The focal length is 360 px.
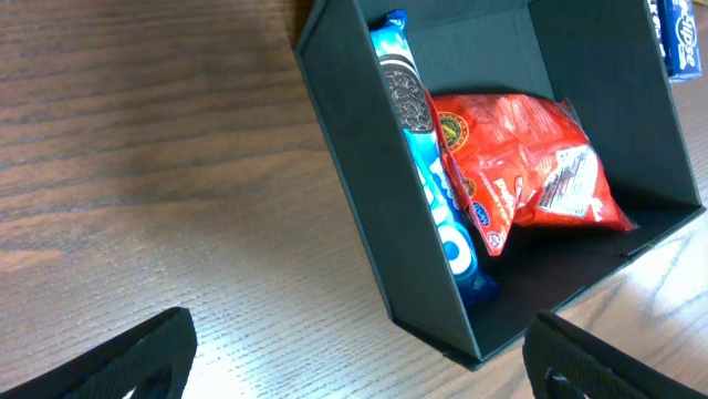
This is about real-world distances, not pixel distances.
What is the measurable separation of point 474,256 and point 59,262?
21.3cm

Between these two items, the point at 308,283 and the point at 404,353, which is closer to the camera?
the point at 308,283

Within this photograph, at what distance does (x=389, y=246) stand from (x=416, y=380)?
10.4cm

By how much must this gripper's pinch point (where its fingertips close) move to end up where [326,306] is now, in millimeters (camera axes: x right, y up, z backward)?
(-17, -30, -123)

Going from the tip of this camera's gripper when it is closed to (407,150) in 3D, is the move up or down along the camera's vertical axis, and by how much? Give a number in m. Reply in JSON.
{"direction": "up", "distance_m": 0.055}

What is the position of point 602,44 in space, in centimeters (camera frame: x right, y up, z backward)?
(17.0, 10.8, -24.7)

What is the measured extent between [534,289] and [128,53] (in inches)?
10.02

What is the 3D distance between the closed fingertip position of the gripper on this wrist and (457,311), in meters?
0.080

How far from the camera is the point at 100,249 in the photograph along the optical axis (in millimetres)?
177

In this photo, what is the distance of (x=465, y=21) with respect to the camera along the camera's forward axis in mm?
263

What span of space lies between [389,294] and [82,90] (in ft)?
0.654

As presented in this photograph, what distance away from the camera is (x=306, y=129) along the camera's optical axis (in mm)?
218

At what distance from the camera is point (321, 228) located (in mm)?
219

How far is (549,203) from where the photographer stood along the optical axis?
0.232 m

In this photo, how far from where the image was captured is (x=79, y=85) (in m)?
0.177

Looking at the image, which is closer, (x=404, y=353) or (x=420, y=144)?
(x=420, y=144)

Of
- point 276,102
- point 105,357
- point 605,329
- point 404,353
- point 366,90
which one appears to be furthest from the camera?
point 605,329

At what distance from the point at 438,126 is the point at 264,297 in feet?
0.452

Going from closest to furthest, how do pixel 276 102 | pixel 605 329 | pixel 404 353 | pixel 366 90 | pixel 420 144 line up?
1. pixel 366 90
2. pixel 420 144
3. pixel 276 102
4. pixel 404 353
5. pixel 605 329

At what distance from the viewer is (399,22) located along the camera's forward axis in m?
0.197

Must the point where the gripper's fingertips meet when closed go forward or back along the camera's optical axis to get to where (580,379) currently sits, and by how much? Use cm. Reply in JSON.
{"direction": "back", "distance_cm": 2.3}

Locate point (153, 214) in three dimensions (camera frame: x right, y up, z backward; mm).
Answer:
(-106, -7, -186)

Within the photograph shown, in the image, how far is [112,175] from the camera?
18.0 centimetres

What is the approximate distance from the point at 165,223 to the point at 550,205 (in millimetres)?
230

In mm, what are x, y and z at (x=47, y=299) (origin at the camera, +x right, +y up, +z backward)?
(-147, -47, -169)

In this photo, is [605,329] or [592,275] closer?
[592,275]

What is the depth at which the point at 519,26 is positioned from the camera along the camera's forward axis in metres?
0.282
